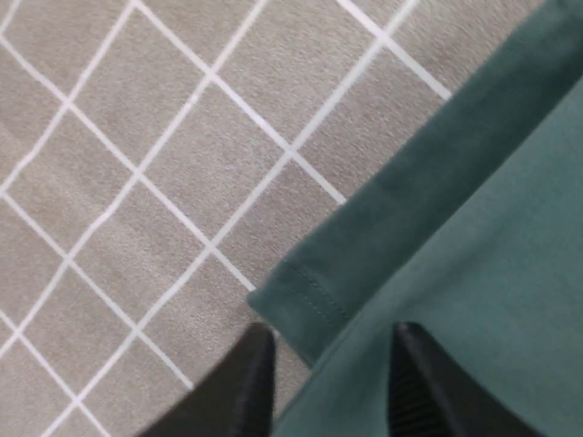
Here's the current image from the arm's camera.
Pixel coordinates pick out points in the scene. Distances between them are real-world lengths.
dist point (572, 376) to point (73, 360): 19 centimetres
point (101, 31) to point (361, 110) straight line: 10 centimetres
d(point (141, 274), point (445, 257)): 12 centimetres
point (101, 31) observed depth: 20 centimetres
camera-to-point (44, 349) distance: 23 centimetres
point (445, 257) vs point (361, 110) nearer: point (445, 257)
